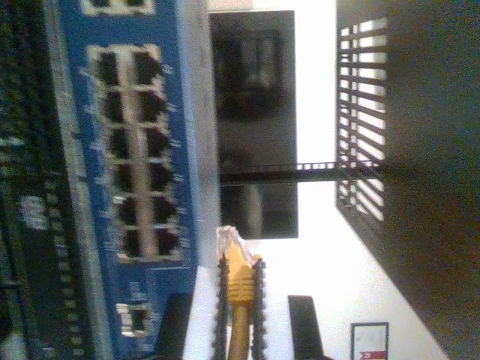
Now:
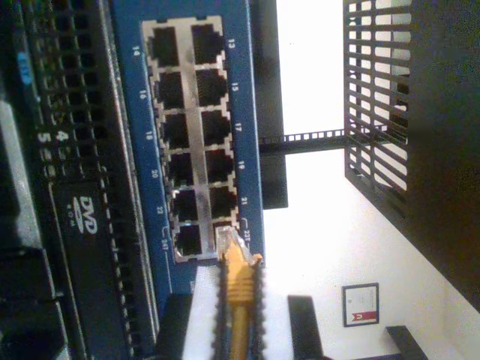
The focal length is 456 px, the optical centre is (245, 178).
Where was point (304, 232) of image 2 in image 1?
[313, 265]
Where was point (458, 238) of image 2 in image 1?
[420, 267]
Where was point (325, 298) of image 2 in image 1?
[332, 334]
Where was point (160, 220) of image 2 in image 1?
[102, 222]
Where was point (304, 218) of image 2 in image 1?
[314, 251]
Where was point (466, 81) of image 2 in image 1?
[427, 116]
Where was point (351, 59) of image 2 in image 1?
[343, 94]
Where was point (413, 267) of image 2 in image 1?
hidden
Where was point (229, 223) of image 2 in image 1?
[166, 229]
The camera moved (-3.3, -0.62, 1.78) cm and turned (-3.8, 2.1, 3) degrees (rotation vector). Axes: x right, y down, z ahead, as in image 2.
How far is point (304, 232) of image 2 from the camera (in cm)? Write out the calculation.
Match in image 1: (313, 265)
Lens distortion: small
Corrected for the turn = (313, 265) rotated by (3.8, -2.1, -3) degrees = (299, 230)
Parallax in x = 299 - 304 = -5 px, too small to triangulate
Estimated depth ~ 299.0 cm
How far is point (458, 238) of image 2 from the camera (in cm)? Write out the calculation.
Match in image 1: (420, 267)
Lens distortion: small
Corrected for the turn = (420, 267) rotated by (3.8, -2.1, -3) degrees = (403, 226)
Parallax in x = 403 - 458 = -55 px
Pixels from centre = 403 - 245 = 158 px
Depth = (focal length * move right - pixels from centre * move ahead) / parallax = (456 * (-3.3) - 158 * 1.78) / (-55) = (-1504.8 - 281.24) / (-55) = -1786.04 / (-55) = 32.5 cm
